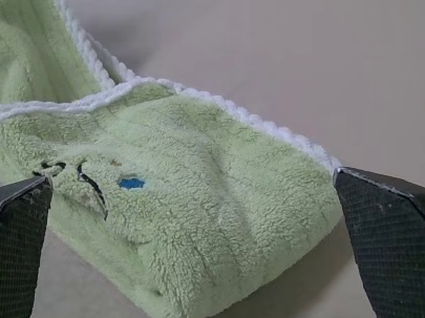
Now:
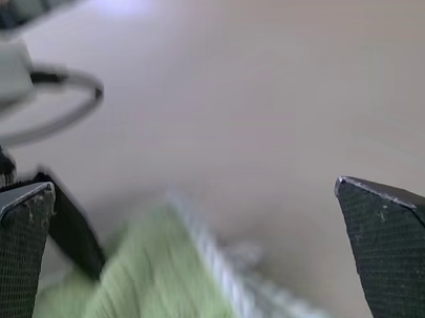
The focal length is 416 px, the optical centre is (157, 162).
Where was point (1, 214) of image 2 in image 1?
on the gripper
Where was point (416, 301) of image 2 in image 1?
on the gripper
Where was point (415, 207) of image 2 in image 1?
on the gripper
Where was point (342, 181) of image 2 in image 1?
on the gripper
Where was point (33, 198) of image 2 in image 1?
on the gripper
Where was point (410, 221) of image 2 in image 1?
on the gripper
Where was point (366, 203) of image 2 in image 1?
on the gripper
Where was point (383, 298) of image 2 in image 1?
on the gripper
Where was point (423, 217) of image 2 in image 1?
on the gripper
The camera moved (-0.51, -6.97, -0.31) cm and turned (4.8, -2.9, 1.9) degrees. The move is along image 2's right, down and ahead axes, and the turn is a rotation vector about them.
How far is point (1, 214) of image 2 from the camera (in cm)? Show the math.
Same point in image 1: it moves with the camera, so can't triangulate
Depth: about 7.3 cm
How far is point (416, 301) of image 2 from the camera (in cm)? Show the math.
Same point in image 1: it moves with the camera, so can't triangulate
Depth: about 7.1 cm
